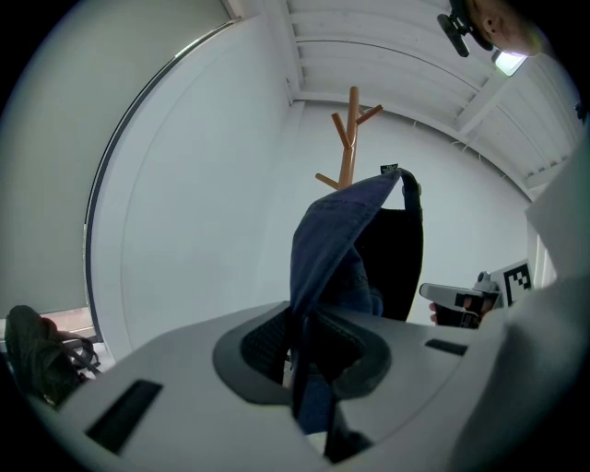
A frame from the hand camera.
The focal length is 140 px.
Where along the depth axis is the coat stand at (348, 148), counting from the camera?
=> 30.5 cm
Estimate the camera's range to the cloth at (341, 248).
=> 8.2 cm
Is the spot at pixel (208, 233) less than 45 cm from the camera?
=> nope
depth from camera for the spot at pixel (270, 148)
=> 116.1 cm
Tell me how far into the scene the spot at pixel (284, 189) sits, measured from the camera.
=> 125.3 cm
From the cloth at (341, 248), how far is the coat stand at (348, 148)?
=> 33.6 cm
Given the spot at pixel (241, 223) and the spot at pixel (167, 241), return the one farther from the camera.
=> the spot at pixel (241, 223)
